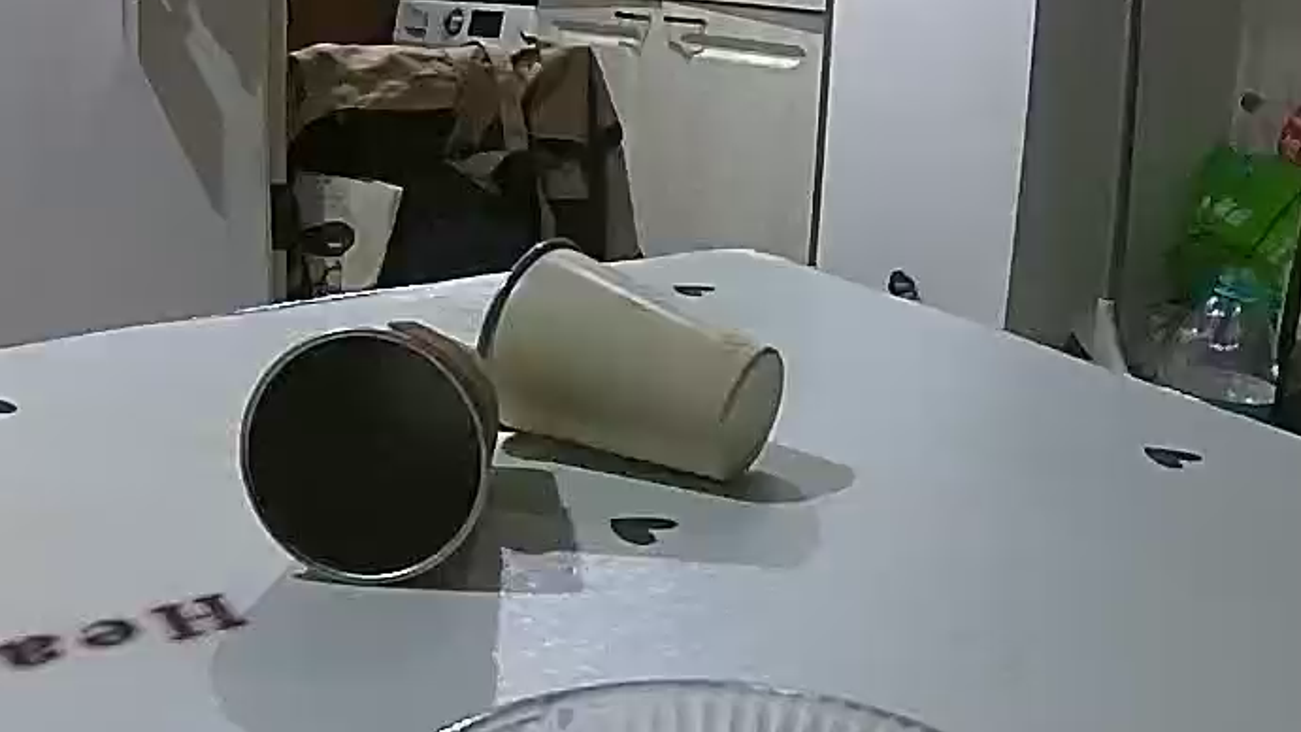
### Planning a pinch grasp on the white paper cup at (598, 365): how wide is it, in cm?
6.3 centimetres.

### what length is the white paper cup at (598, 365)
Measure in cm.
11.8 centimetres.

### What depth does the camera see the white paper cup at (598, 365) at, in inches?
21.0 inches.

